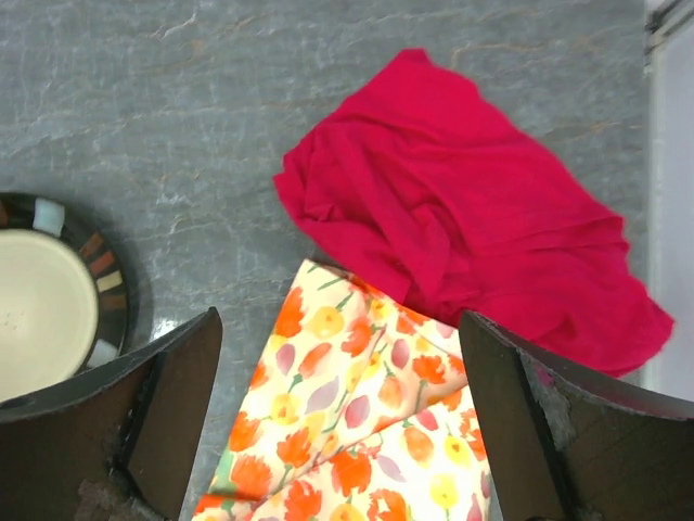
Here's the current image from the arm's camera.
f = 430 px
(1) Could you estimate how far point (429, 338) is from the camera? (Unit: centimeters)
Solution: Maybe 37.2 centimeters.
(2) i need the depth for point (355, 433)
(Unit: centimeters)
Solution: It's 37.2 centimeters away.
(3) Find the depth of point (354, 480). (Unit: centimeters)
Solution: The camera is 35.8 centimeters from point (354, 480).
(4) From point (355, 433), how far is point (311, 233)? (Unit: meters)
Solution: ~0.181 meters
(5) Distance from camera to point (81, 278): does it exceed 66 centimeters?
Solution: Nope.
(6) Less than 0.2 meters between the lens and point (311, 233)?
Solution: Nope.
